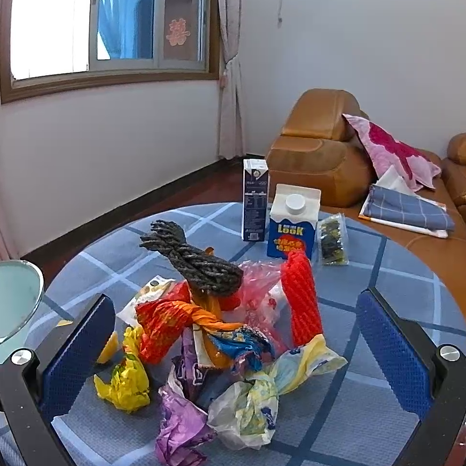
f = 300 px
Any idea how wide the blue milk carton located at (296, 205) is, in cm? 7.1 cm
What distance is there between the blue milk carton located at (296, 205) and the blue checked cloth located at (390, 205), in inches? 34.0 in
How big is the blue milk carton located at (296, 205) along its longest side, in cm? 10.1 cm
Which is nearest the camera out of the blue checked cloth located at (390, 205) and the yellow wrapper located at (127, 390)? The yellow wrapper
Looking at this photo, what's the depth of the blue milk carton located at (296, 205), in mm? 434 mm
